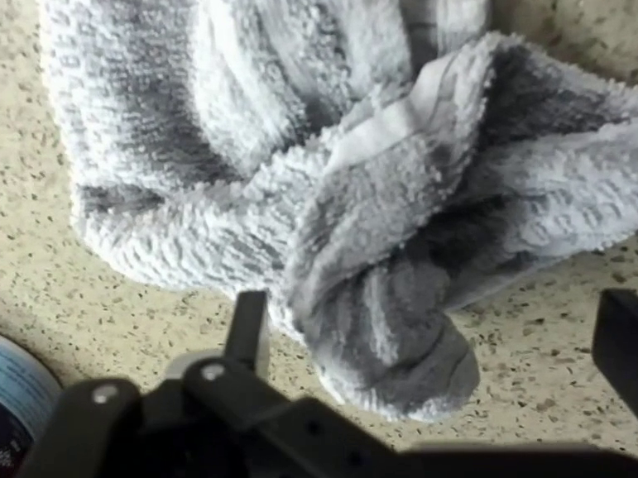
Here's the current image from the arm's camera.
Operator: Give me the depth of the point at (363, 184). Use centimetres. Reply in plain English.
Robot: The distance from the camera to the point at (363, 184) comes out to 15.3 centimetres.
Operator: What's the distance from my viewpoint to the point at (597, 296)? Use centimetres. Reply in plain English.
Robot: The point at (597, 296) appears at a camera distance of 21.4 centimetres.
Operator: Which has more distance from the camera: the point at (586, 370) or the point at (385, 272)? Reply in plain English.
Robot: In terms of distance to the camera, between the point at (385, 272) and the point at (586, 370) the larger belongs to the point at (586, 370).
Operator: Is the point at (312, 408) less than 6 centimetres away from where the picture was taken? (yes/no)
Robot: no
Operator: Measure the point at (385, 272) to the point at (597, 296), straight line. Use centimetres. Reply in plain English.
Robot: The distance from the point at (385, 272) to the point at (597, 296) is 9.8 centimetres.
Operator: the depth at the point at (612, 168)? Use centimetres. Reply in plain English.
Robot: The image puts the point at (612, 168) at a depth of 14.6 centimetres.
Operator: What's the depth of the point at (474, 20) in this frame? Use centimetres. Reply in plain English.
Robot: The point at (474, 20) is at a depth of 15.8 centimetres.
